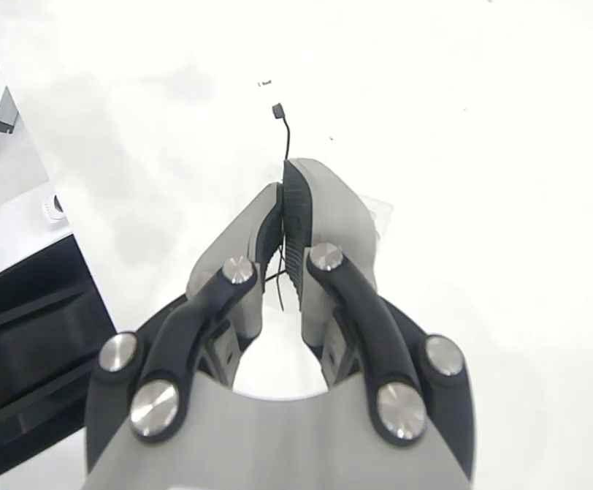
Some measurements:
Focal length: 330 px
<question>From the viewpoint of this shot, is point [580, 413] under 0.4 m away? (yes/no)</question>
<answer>Yes.</answer>
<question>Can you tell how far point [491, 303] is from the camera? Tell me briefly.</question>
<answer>Estimated at 0.258 m.</answer>
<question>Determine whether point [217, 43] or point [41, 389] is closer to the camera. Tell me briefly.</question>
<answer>Pretty sure it's point [217, 43].</answer>
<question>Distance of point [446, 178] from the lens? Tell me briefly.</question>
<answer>0.256 m or so.</answer>
